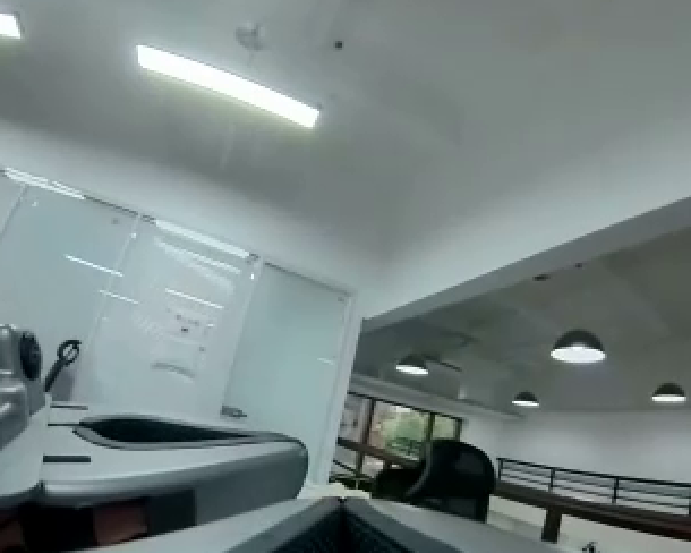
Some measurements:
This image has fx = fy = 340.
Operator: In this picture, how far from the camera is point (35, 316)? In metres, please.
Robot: Maybe 2.026 m.
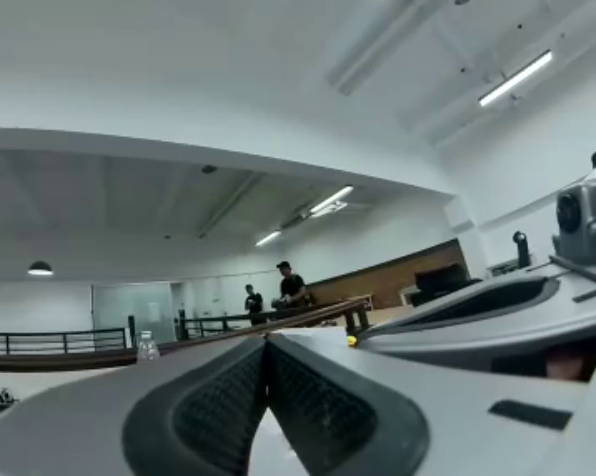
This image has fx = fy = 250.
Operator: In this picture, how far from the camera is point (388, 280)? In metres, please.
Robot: Maybe 5.444 m.
